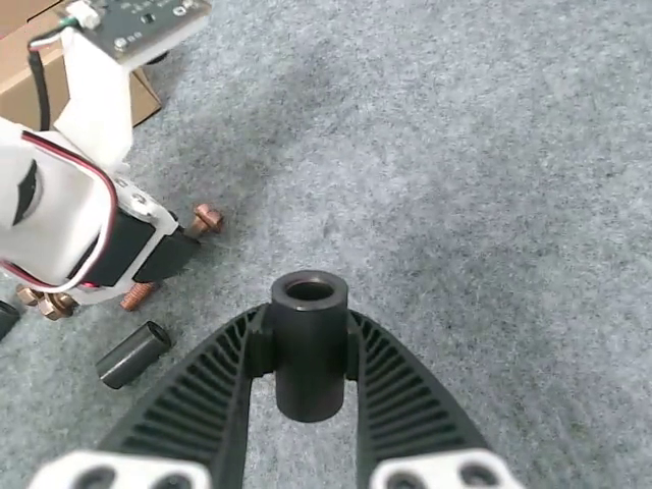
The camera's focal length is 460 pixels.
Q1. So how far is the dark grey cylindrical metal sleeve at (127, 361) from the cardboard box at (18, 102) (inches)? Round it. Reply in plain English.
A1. 6 in

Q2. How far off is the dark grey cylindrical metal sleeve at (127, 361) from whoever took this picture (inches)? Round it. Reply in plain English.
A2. The depth is 9 in.

